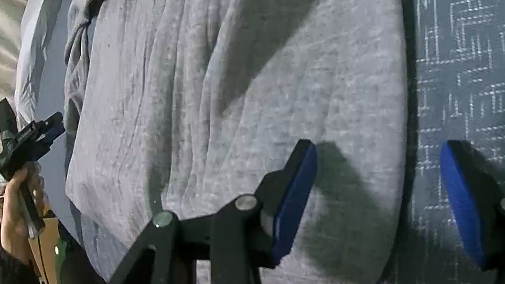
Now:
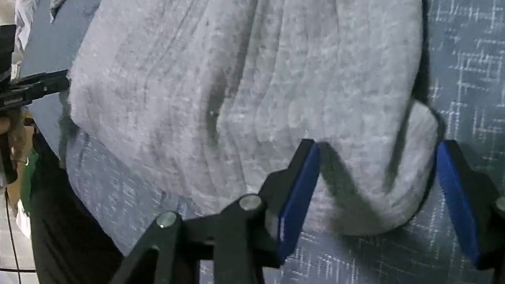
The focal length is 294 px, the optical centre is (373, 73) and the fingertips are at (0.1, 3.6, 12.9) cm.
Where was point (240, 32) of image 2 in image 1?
[162, 131]
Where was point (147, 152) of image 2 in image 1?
[130, 235]
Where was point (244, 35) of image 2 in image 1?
[165, 132]
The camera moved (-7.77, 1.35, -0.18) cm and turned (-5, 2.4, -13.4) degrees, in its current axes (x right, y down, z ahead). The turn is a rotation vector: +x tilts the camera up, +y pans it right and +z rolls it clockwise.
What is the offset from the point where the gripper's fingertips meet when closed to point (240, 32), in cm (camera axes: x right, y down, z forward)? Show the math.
Same point in image 1: (162, 131)
Lens distortion: too large to triangulate
Depth ~ 16.1 cm
Right of the camera ~ -7.9 cm
Down from the camera ~ -2.4 cm
Offset = (right, down, depth) - fingertips = (-7.9, -2.4, 16.1) - (0.1, 3.6, 12.9) = (-8.0, -6.0, 3.2) cm
Between the fingers? no
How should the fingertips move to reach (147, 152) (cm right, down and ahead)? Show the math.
Same point in image 1: (130, 235)
Lens distortion: too large to triangulate
Depth ~ 16.3 cm
Right of the camera ~ -16.6 cm
Down from the camera ~ 5.9 cm
Offset = (right, down, depth) - fingertips = (-16.6, 5.9, 16.3) - (0.1, 3.6, 12.9) = (-16.7, 2.3, 3.4) cm
Between the fingers? no
